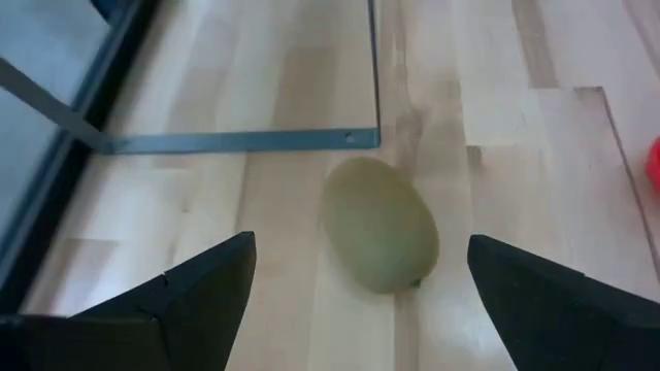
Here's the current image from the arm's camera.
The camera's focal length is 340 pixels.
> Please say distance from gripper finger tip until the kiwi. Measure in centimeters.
4.7
